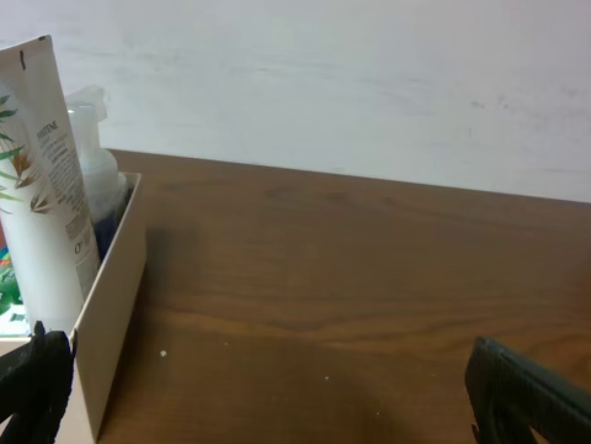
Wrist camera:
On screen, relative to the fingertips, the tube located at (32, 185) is higher.
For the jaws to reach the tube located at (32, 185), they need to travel 11.1 centimetres to the left, 0.9 centimetres up and 10.3 centimetres forward.
